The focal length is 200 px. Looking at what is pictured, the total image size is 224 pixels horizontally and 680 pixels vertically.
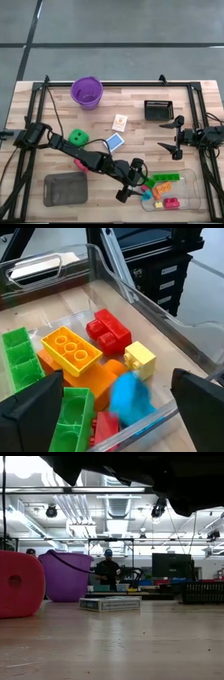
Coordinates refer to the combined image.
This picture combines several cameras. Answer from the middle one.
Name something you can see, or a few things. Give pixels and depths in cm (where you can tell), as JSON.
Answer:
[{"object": "clear tray", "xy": [105, 274]}, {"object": "blurred blue brick", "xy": [130, 395], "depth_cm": 17.9}]

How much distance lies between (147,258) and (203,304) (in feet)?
4.551

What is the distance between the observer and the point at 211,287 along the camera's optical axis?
6.051 feet

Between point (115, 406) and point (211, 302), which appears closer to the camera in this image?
point (115, 406)

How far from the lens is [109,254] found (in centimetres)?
36.1

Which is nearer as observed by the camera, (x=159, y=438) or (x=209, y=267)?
(x=159, y=438)

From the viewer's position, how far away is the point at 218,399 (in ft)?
0.240

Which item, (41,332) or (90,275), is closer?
(41,332)

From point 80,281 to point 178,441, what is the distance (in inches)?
11.58

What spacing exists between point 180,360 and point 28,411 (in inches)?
9.05

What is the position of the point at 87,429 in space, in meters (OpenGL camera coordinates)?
(-0.020, -0.073, -0.161)

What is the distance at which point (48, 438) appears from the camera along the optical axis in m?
0.082

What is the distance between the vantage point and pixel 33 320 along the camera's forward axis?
12.94 inches

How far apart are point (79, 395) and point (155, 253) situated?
0.400m

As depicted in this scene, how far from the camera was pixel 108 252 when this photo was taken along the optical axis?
1.196 feet

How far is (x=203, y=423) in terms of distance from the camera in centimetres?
8.2

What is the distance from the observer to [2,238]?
2.222ft

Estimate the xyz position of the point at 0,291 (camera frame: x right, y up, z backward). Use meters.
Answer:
(-0.162, 0.071, -0.284)
